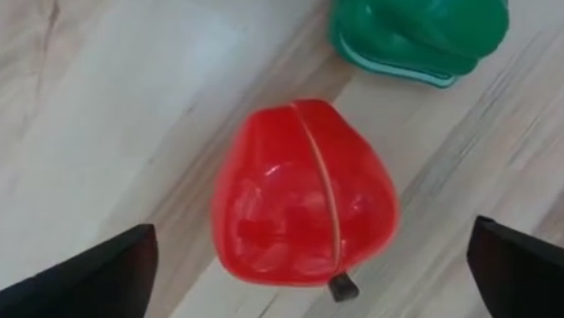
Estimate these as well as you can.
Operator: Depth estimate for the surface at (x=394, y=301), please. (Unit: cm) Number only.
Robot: 17.4
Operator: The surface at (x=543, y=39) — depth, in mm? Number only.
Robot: 163
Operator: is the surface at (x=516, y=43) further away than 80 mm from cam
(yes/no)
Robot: Yes.
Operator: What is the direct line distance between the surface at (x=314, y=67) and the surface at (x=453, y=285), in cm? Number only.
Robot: 10.5
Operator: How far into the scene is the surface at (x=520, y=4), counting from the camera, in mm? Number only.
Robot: 161
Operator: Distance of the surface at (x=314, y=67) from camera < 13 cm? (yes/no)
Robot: No.
